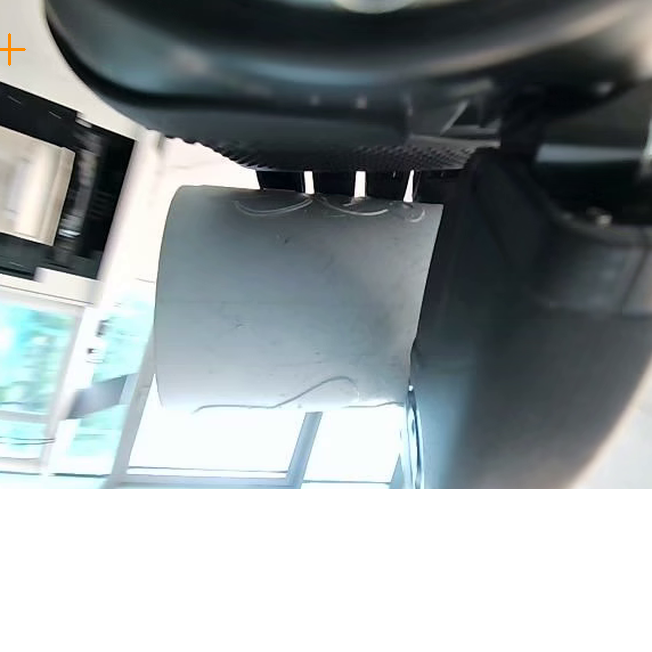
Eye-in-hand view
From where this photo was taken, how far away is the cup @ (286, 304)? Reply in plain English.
Looks like 8.5 cm.
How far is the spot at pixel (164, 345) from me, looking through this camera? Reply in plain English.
It's roughly 8.4 cm from the lens.
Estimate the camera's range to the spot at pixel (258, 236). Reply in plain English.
I'd say 8.8 cm.
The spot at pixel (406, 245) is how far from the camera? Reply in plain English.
The camera is 8.8 cm from the spot at pixel (406, 245).
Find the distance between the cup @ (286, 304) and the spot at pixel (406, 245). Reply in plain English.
Approximately 3.4 cm.
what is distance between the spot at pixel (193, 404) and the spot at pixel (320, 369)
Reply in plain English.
Around 3.4 cm.
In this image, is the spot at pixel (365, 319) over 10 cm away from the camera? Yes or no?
No.
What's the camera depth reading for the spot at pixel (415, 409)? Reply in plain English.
7.3 cm or so.
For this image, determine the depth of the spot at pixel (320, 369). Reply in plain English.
Its depth is about 8.3 cm.
